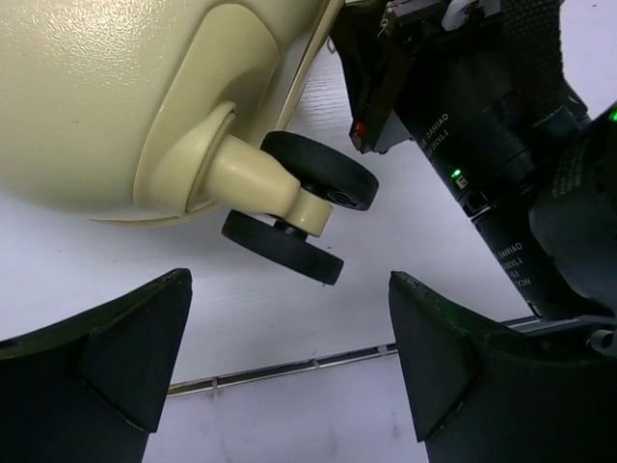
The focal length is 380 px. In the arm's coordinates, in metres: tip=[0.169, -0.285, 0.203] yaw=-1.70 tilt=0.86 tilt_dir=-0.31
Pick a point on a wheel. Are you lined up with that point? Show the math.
Wheel: pixel (318, 178)
Spot straight below the gripper: (249, 244)
Gap right in the picture ≈ 0.011 m
Gap up in the picture ≈ 0.038 m
Picture right, in the arm's axes = (cos(yaw), sin(yaw)) = (cos(-1.70), sin(-1.70)) = (-0.129, -0.992)
Picture up, in the arm's axes = (-sin(yaw), cos(yaw)) = (0.992, -0.129)
Move = gap right × picture right + gap up × picture up = 0.011 × (-0.129, -0.992) + 0.038 × (0.992, -0.129) = (0.036, -0.016) m
Target = tip + move = (0.169, -0.285) + (0.036, -0.016) = (0.205, -0.301) m
Distance to move = √(0.036² + (-0.016)²) = 0.039 m
Lined up (within 0.02 m)? 0.039 ≥ 0.02, so no
